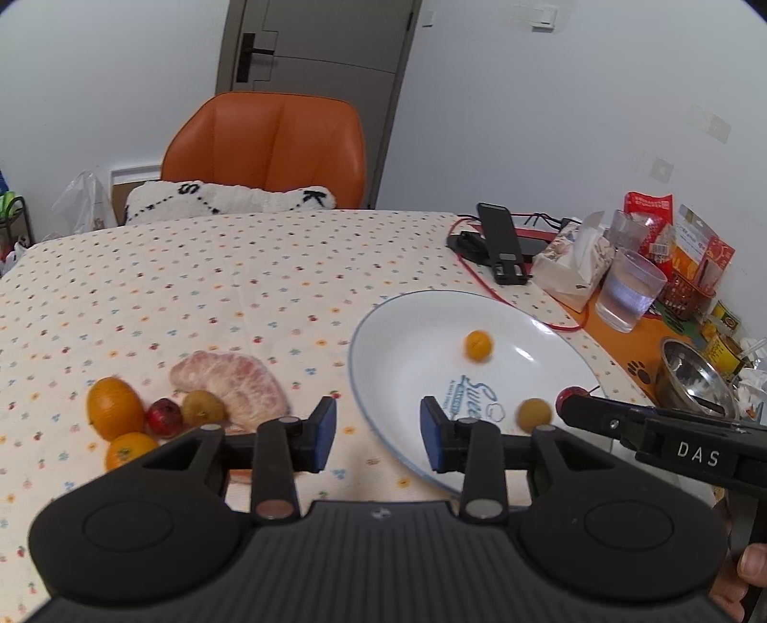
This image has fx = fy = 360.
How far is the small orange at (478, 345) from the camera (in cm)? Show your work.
True size ~ 2.7 cm
Opposite edges: (478, 330), (478, 362)
Apparent size = 362 - 330 = 32 px
Distance = focal length * true size / apparent size = 360 * 2.7 / 32 = 30.4 cm
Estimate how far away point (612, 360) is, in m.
0.35
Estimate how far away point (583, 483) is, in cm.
6.1
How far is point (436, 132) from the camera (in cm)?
135.9
